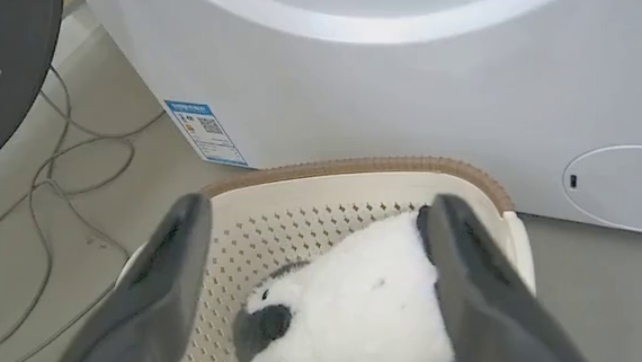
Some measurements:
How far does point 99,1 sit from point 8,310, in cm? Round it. 43
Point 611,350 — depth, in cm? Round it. 46
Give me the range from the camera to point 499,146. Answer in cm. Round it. 46
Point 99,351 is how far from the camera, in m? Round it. 0.07
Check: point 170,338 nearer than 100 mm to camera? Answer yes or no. Yes.
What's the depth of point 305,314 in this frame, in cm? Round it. 44
